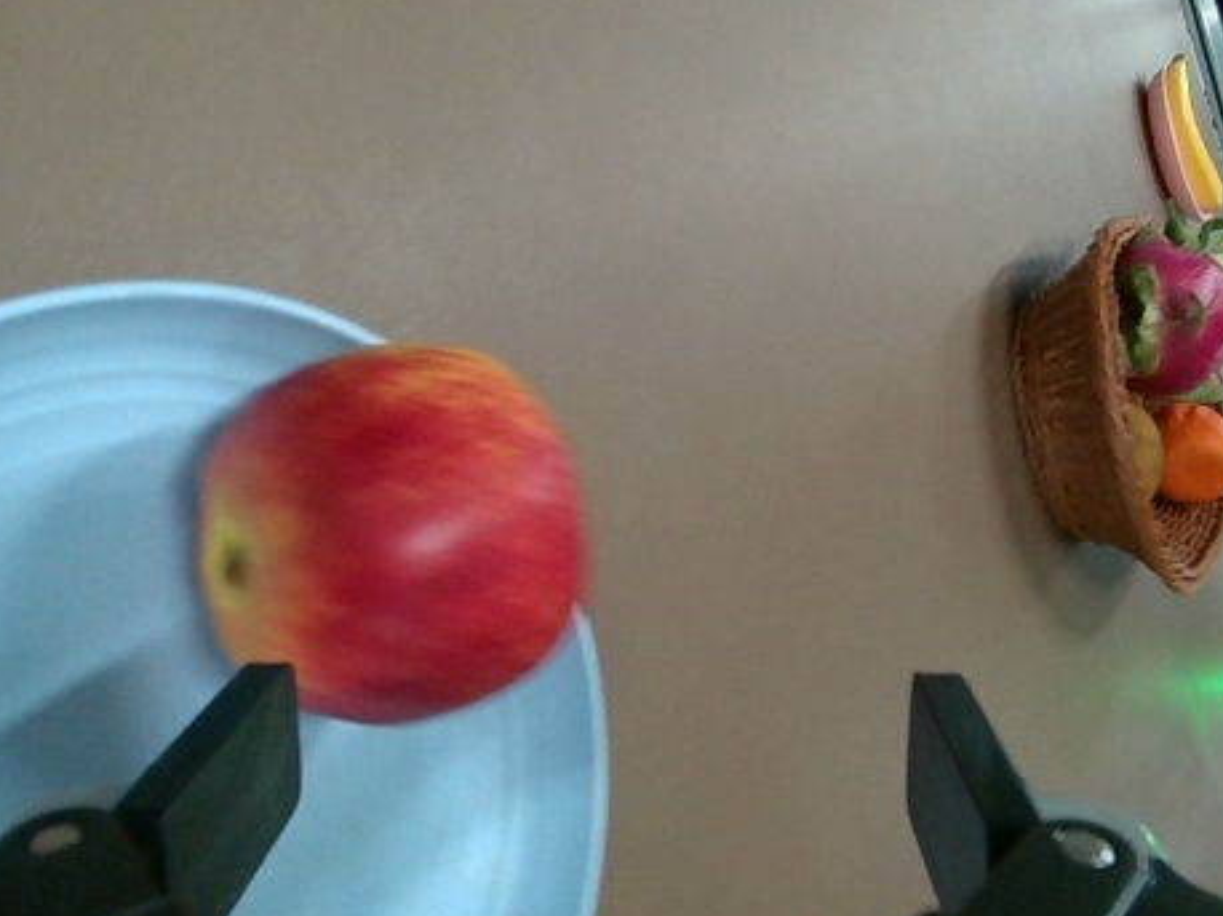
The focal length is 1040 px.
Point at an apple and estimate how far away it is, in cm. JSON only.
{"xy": [391, 535], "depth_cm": 18.0}
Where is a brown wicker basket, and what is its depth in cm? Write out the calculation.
Location: (1069, 356)
Edge pixels: (1067, 274), (1157, 573)
Size in the image = √((1157 − 1067)² + (573 − 274)²) = 312 px
True size ≈ 18.3 cm
Depth = focal length × true size / size in the image = 1040 × 18.3 / 312 = 61.0 cm
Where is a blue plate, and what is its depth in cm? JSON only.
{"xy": [12, 647], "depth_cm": 18.3}
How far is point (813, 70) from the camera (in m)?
0.505
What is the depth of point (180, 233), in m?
0.228
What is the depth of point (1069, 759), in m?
0.583
